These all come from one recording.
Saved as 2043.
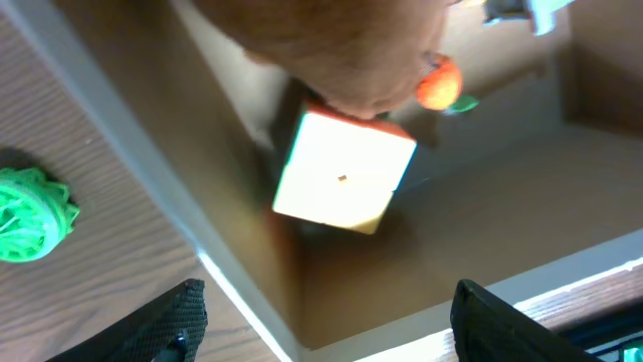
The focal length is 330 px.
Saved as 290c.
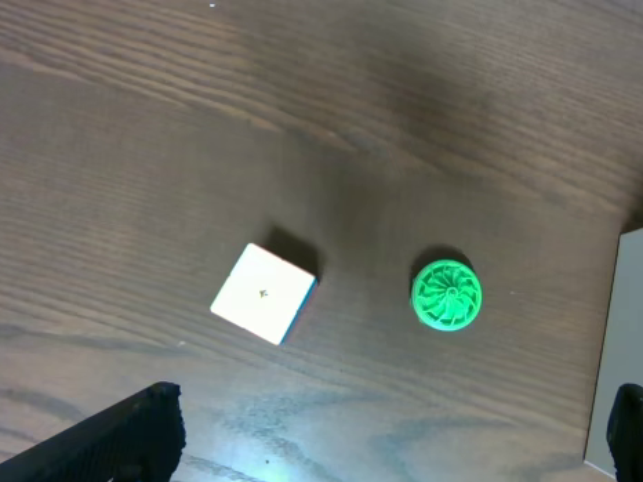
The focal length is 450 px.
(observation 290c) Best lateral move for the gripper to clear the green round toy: left.
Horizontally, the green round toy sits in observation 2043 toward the left.
